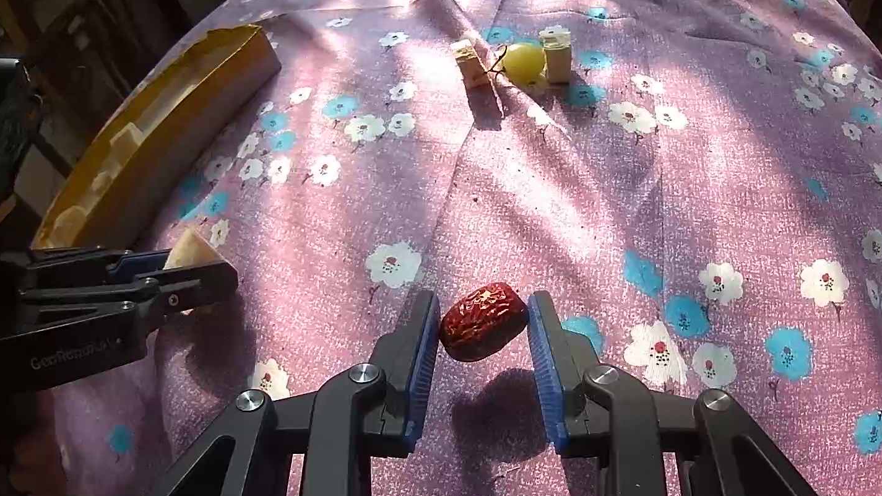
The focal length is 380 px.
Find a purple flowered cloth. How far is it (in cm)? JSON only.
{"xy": [699, 174], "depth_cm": 16.2}
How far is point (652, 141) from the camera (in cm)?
17.8
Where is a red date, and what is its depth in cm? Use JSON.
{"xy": [483, 320], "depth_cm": 11.2}
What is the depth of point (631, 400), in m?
0.068
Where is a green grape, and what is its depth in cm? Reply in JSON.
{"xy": [524, 62], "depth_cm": 20.5}
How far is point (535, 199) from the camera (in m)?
0.164
